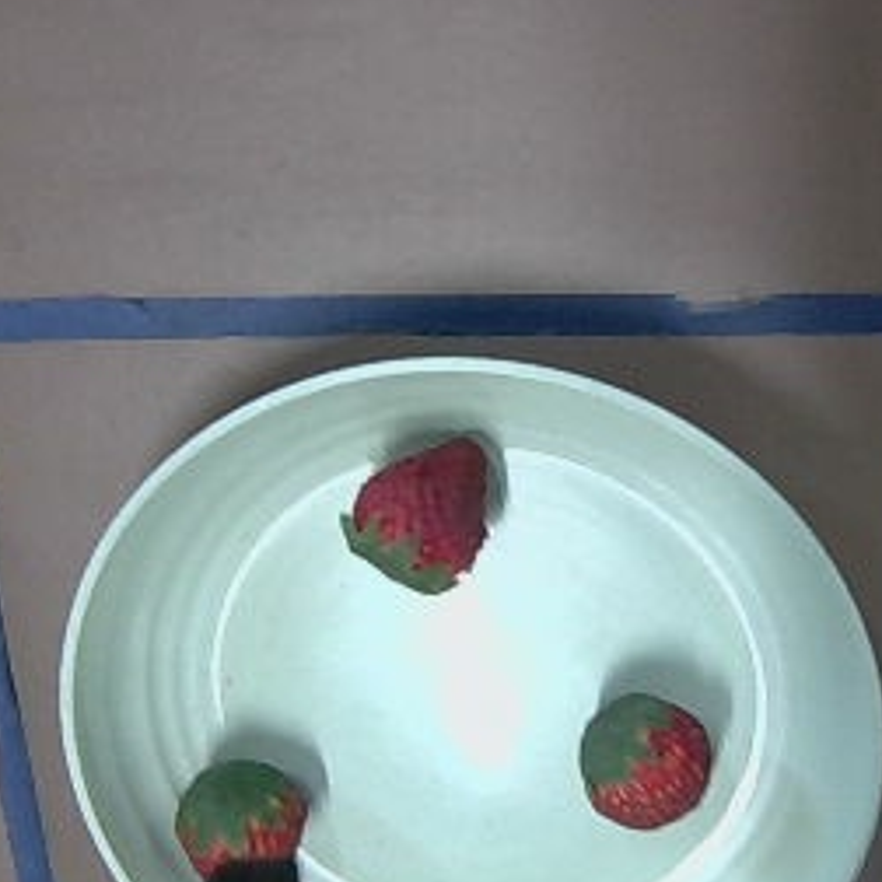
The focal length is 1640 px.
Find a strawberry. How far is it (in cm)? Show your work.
Position in the image: (642, 750)
Edge pixels: (644, 694), (644, 827)
Span in the image = 827 − 694 = 133 px
True span ≈ 3.1 cm
Distance = focal length × true span / span in the image = 1640 × 3.1 / 133 = 38.2 cm
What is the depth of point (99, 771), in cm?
39.9
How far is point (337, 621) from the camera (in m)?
0.398
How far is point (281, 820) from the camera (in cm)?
40.1
